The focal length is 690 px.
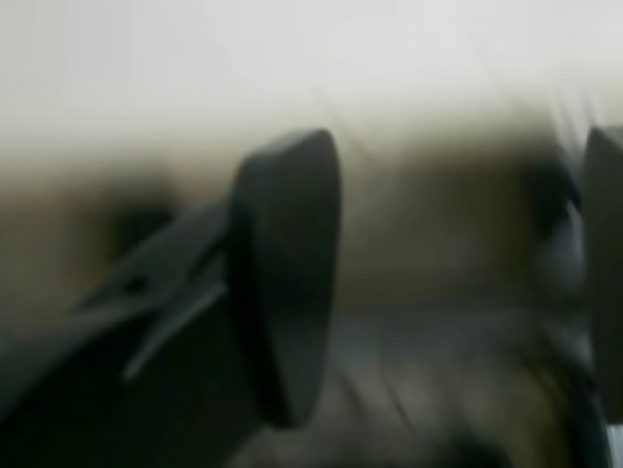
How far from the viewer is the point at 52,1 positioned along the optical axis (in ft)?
0.602

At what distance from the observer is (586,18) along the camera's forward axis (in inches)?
6.27

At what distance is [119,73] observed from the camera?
0.179m

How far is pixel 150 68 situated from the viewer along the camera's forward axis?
0.177 meters

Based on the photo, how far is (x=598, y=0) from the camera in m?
0.158

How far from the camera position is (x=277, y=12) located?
17.2cm

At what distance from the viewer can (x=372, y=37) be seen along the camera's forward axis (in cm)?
16.8
